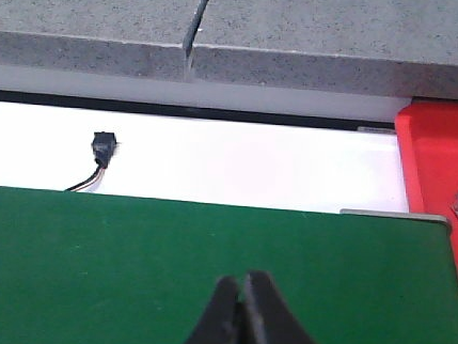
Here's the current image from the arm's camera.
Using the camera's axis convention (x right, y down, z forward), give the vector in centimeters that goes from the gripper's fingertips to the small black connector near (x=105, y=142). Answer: (-13.3, -6.1, 40.0)
